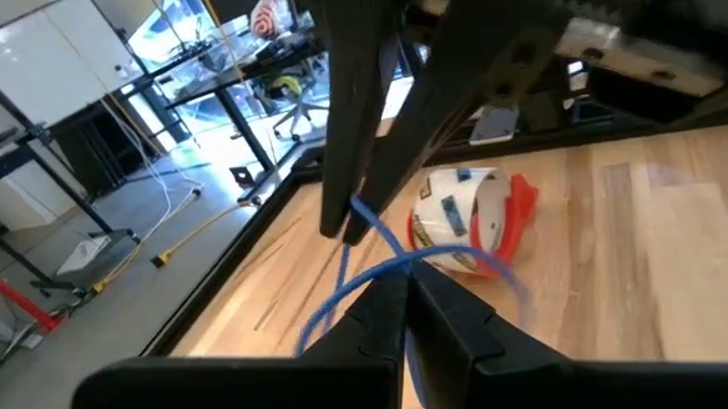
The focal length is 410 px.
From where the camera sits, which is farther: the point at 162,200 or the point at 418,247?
the point at 162,200

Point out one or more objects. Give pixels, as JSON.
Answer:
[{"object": "thin blue cord", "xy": [375, 268]}]

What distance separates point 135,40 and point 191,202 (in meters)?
1.72

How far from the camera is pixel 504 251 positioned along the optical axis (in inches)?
12.67

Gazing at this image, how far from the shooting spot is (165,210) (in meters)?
3.31

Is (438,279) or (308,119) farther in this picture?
(308,119)

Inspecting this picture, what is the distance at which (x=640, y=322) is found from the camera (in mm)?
255

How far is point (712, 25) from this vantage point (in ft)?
0.31

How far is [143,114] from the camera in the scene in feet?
13.28

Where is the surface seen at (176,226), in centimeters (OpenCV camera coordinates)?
(-137.3, 16.0, 294.0)

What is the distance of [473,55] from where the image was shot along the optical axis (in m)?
0.11

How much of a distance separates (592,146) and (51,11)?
4.29 metres

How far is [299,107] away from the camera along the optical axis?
331.3cm

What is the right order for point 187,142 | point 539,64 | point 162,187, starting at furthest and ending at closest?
1. point 187,142
2. point 162,187
3. point 539,64

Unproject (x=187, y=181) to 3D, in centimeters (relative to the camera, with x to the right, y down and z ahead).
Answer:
(-160.5, -20.9, 367.0)

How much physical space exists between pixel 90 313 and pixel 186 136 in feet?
7.61

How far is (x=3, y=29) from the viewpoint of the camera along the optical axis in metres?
3.11

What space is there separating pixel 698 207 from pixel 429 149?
30.5 centimetres
